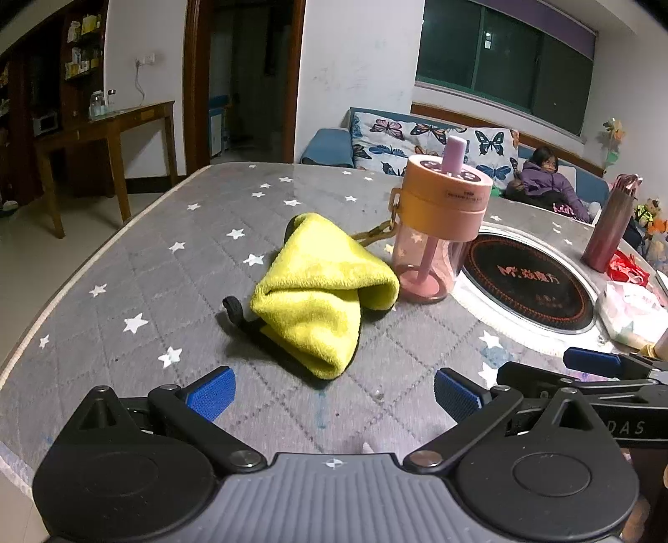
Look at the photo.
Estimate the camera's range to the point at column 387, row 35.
I'd say 151.3 cm.

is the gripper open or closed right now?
the gripper is open, with a wide gap between its jaws.

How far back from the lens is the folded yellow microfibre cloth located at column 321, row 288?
Looks like 22.6 cm.

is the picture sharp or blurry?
mostly sharp and well lit

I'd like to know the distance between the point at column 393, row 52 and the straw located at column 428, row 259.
Around 208.8 cm.

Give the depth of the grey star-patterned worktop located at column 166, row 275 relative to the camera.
I'd say 30.1 cm.

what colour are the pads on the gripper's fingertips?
blue

